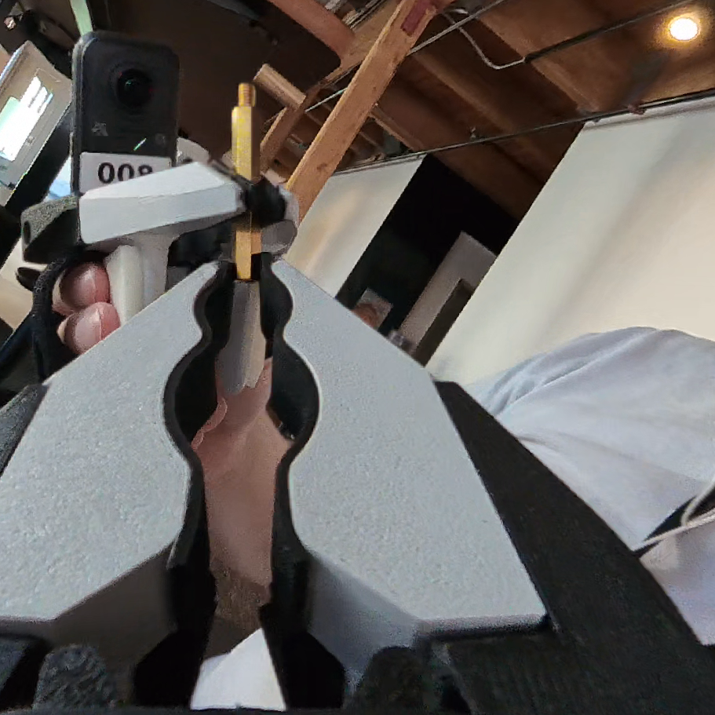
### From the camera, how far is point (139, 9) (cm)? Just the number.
85.4

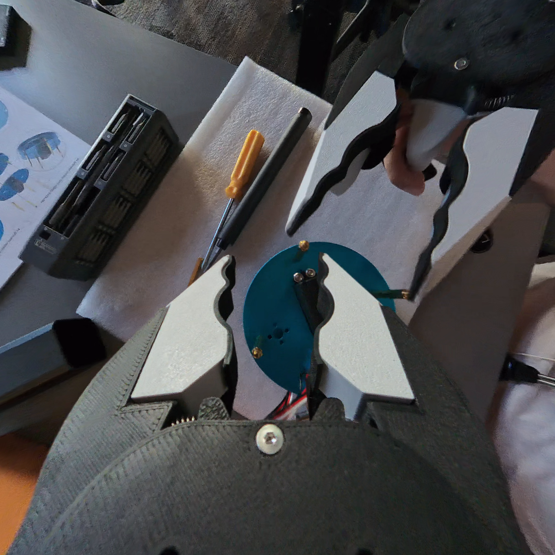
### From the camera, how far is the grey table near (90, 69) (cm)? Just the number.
25.1

